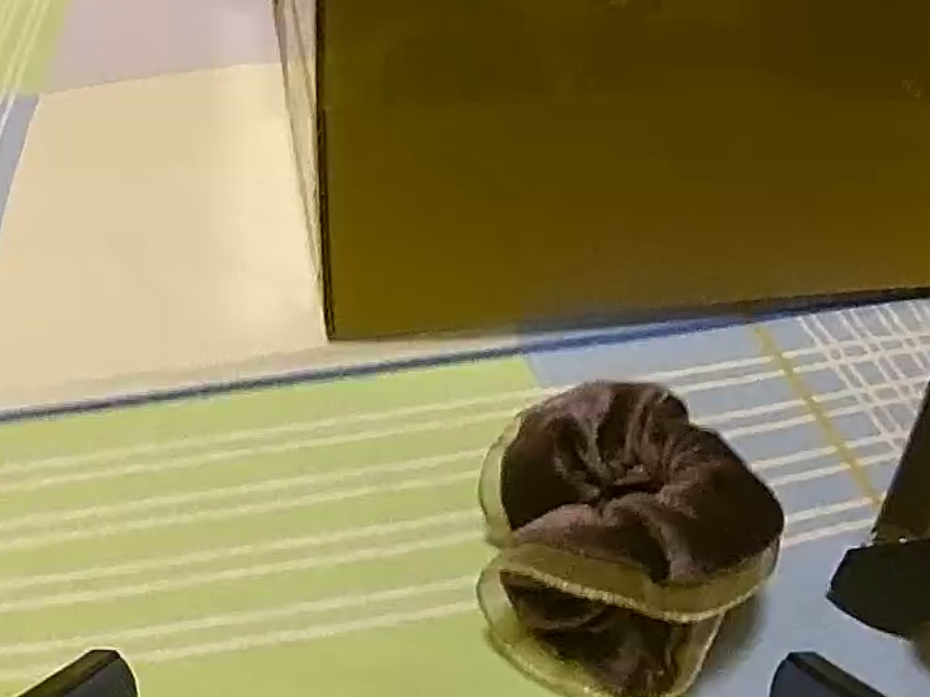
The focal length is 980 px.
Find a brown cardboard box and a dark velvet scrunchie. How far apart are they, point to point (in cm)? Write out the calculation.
Brown cardboard box: pixel (636, 24), depth ≈ 19.4 cm
Dark velvet scrunchie: pixel (628, 523), depth ≈ 16.9 cm
Gap across the image ≈ 10.3 cm
Depth gap = 19.4 - 16.9 = 2.5 cm
Straight-line distance = sqrt(gap across the image^2 + depth gap^2) = sqrt(10.3^2 + 2.5^2) = 10.6 cm
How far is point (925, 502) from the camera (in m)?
0.213
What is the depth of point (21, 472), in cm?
21.4
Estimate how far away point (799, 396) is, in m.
0.250
